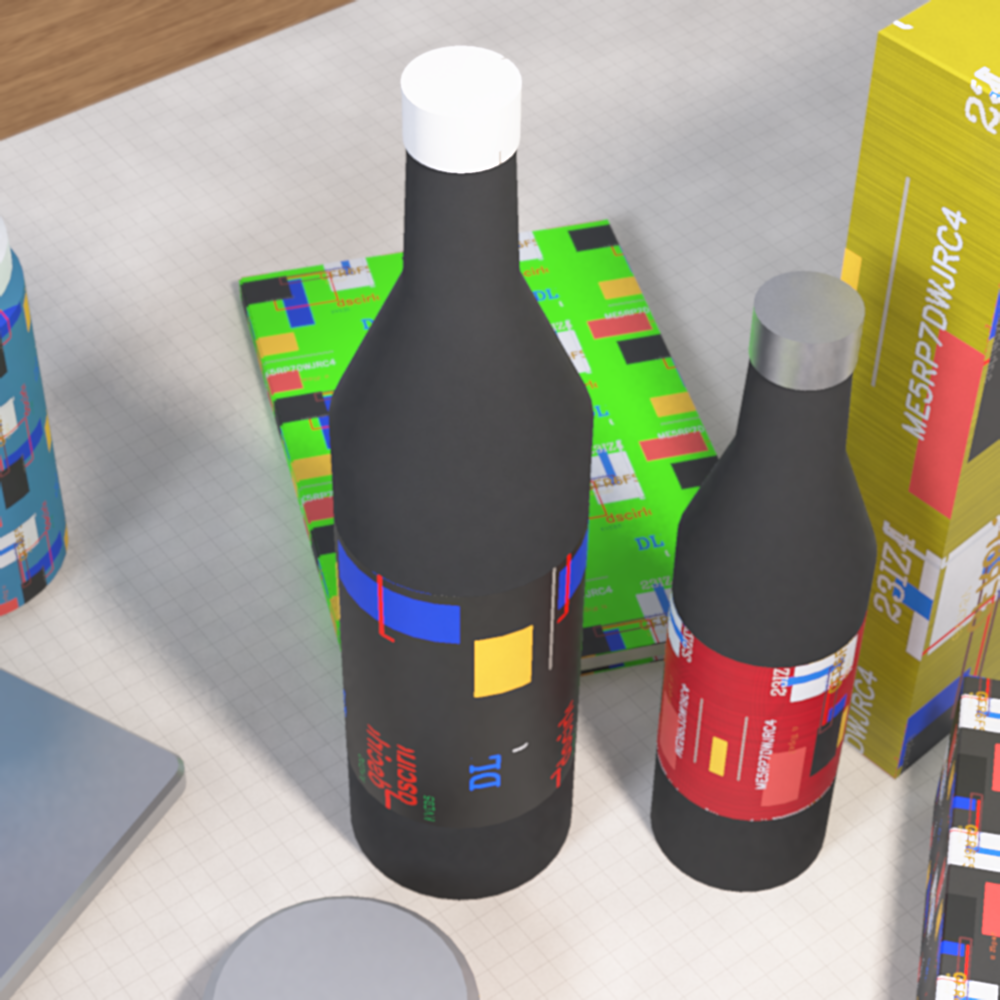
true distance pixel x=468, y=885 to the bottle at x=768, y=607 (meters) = 0.158
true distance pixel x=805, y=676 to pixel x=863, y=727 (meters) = 0.117
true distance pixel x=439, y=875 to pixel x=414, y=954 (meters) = 0.050
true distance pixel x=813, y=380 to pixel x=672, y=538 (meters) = 0.248
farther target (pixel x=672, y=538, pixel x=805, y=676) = pixel x=672, y=538
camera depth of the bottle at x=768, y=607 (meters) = 0.688
